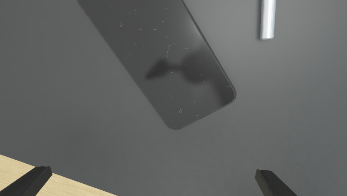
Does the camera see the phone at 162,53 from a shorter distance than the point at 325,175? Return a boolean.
true
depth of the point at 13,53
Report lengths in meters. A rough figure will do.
The camera is 0.19 m from the point at 13,53.
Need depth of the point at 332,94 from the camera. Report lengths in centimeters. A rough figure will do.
Around 16 cm.
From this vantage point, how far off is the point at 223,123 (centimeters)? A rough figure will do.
It's about 18 cm away.
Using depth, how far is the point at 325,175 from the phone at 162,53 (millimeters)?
roughly 201 mm
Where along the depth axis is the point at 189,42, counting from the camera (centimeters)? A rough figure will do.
It's about 15 cm away.
